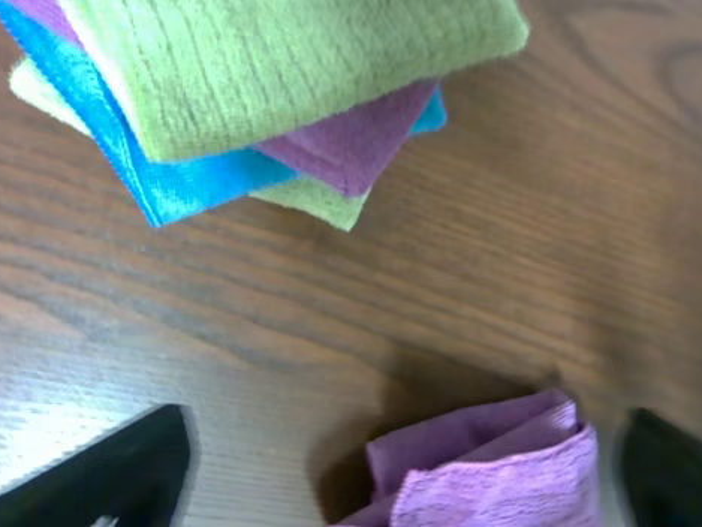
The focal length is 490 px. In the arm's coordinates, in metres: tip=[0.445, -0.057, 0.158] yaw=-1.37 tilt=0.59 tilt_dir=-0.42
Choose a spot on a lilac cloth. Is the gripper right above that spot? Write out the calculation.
Lilac cloth: at (488, 466)
Where the gripper would land: (281, 328)
Offset right in the image ≈ 0.089 m
Offset up in the image ≈ -0.062 m
Image right, in the arm's axes = (cos(yaw), sin(yaw)) = (cos(-1.37), sin(-1.37)) = (0.199, -0.980)
Image up, in the arm's axes = (-sin(yaw), cos(yaw)) = (0.980, 0.199)
Move = offset right * image right + offset up * image up = 0.089 * (0.199, -0.980) + (-0.062) * (0.980, 0.199) = (-0.043, -0.100) m
New position = tip + move = (0.445, -0.057) + (-0.043, -0.100) = (0.402, -0.157) m
Length of the move = sqrt((-0.043)^2 + (-0.100)^2) = 0.109 m
Lined up (within 0.02 m)? 0.109 >= 0.02, so no
